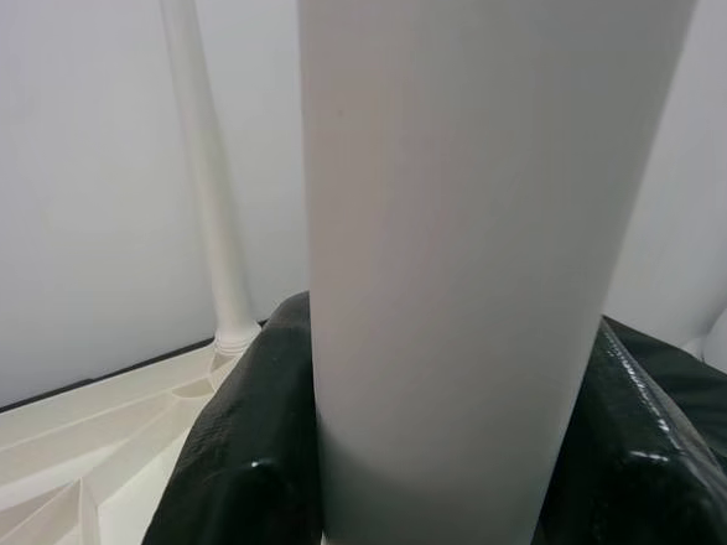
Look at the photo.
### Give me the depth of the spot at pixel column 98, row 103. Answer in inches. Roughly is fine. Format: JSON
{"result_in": 17}

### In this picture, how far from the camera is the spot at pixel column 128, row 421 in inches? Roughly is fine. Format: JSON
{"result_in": 20}

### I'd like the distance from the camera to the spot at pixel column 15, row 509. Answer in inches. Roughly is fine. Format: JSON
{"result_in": 15}

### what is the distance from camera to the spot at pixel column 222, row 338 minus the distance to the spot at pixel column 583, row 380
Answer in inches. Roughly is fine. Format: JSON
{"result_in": 19}

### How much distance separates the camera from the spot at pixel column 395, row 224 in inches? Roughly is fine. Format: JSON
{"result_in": 2}

